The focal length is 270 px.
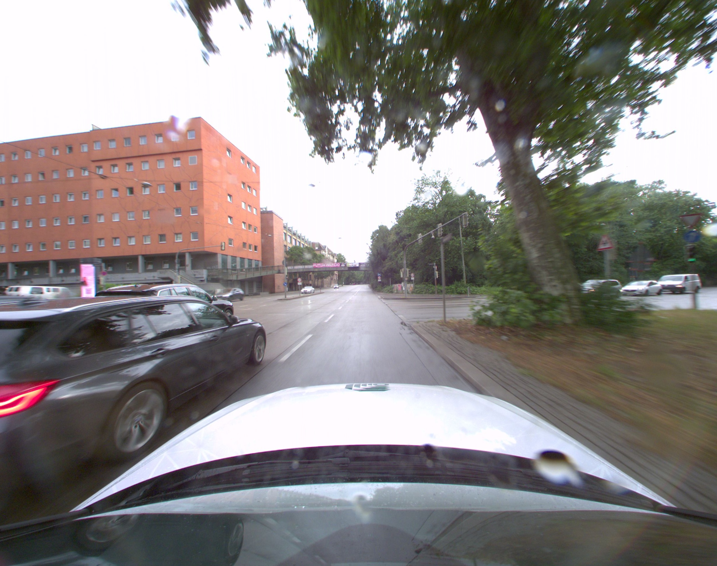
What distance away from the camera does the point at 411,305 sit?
63.7 ft

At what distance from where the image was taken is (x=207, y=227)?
42.2 m

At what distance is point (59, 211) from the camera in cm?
4477

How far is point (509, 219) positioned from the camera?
400 inches

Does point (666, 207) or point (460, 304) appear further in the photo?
point (666, 207)

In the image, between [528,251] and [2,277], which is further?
[2,277]

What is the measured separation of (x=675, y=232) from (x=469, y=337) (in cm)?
6577

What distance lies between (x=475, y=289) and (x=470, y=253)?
7.88 m

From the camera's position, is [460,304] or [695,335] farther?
[460,304]

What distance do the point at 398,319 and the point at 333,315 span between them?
3.63m

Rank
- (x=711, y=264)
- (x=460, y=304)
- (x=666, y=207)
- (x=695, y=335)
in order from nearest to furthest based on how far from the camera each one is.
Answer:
(x=695, y=335), (x=460, y=304), (x=666, y=207), (x=711, y=264)

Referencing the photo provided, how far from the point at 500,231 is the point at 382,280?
3915 cm

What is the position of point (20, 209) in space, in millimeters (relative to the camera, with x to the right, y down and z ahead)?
(-58669, -12070, 45878)

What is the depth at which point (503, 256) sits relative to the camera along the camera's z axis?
8.82 m

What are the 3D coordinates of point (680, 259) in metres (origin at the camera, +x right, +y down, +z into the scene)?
(52.83, -3.52, 44.74)

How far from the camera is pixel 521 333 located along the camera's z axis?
7138 millimetres

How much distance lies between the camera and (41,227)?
149 feet

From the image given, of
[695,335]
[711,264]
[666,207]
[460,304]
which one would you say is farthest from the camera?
[711,264]

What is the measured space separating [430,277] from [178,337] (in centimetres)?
4179

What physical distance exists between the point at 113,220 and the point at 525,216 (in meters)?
58.6

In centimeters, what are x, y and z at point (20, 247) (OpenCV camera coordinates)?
(-5866, -575, 4586)

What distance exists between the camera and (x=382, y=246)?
49.3m

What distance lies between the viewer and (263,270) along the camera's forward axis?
63450mm
